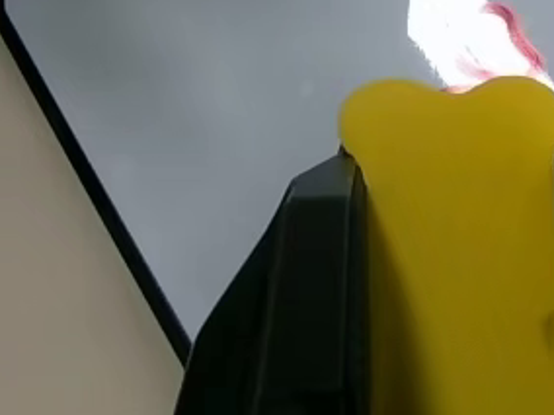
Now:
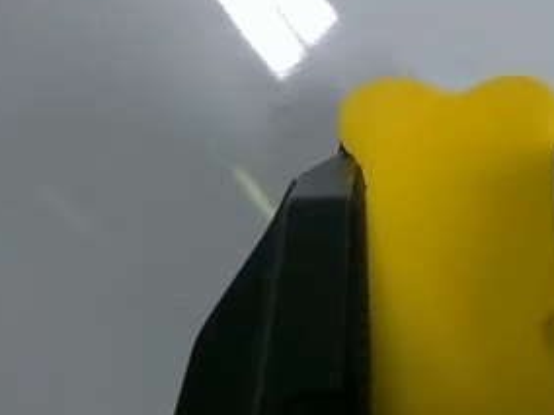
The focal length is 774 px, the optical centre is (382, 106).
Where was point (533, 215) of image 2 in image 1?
moved
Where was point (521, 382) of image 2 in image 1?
moved
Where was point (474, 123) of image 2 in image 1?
moved
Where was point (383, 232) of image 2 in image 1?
moved
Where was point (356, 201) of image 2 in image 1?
on the gripper
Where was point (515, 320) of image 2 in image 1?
moved
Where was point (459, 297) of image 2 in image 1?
moved
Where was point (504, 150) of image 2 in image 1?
moved
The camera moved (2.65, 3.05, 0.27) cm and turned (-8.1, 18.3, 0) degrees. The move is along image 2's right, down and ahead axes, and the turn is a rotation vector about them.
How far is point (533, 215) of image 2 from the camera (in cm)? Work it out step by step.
Match in image 1: it moved, so can't triangulate
Depth by eye ≈ 9.3 cm
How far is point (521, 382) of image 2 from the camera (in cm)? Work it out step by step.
Match in image 1: it moved, so can't triangulate
Depth by eye ≈ 8.2 cm
